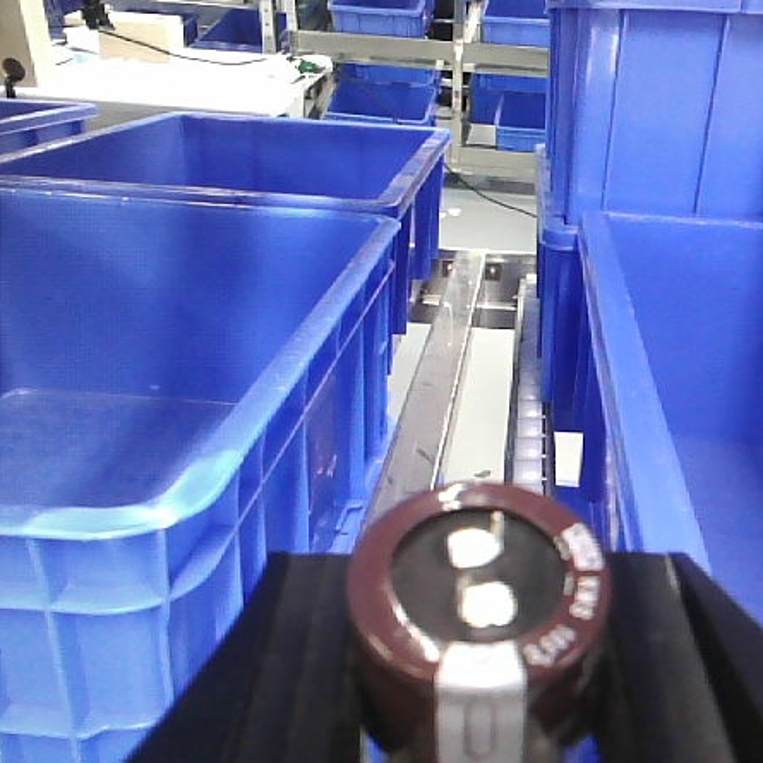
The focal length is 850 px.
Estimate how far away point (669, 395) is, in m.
0.612
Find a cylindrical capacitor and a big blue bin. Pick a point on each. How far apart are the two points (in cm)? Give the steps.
Cylindrical capacitor: at (479, 583), depth ≈ 9.3 cm
Big blue bin: at (158, 369), depth ≈ 63.8 cm
Gap in the image plane ≈ 23.9 cm
Depth gap = 63.8 - 9.3 = 54.5 cm
Straight-line distance = √(gap in the image plane² + depth gap²) = √(23.9² + 54.5²) = 59.5 cm
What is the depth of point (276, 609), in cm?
9.8
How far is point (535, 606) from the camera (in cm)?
9.2
